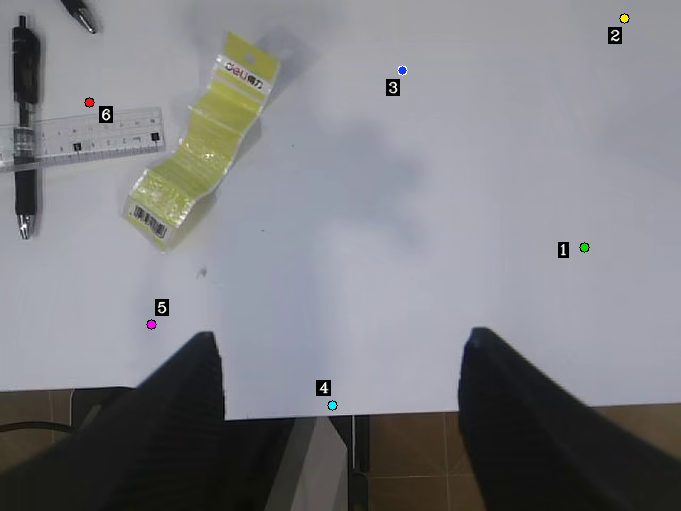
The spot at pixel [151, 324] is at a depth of 350 mm.
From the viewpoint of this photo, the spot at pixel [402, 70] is 341 mm away.
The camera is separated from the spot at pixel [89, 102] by 352 mm.
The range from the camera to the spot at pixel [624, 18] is 333 mm.
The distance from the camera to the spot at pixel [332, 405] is 345 mm.
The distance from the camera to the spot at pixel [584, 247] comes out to 336 mm.
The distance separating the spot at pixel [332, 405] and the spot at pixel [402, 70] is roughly 224 mm.
